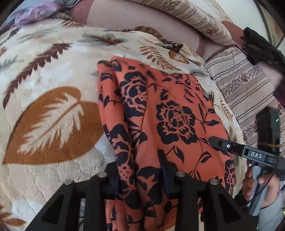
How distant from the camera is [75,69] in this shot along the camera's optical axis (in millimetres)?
175

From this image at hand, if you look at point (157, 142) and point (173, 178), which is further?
point (157, 142)

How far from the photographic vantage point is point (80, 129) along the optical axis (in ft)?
0.42

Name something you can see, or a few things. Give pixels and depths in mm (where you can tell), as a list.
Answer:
- orange floral cloth [170,115]: 143 mm
- striped cushion [248,85]
- leaf-patterned blanket [47,117]: 113 mm

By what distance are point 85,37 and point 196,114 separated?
36.1cm

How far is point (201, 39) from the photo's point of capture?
0.56 meters

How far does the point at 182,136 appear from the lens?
137 mm

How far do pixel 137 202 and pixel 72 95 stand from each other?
0.16 m

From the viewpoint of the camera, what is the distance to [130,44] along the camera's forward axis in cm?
32.7

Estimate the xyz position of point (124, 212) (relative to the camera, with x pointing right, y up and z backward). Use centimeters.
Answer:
(-1.5, -8.2, -7.1)

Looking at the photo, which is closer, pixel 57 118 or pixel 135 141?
pixel 135 141

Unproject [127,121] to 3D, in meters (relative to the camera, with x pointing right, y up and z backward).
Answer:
(-0.014, -0.006, -0.110)

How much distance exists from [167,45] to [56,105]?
50.9 centimetres

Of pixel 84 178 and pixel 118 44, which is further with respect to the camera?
pixel 118 44

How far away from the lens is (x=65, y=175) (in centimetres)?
9.0

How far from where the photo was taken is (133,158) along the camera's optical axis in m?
0.09

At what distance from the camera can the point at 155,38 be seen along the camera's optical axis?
43.8 cm

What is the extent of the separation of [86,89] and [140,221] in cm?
18.6
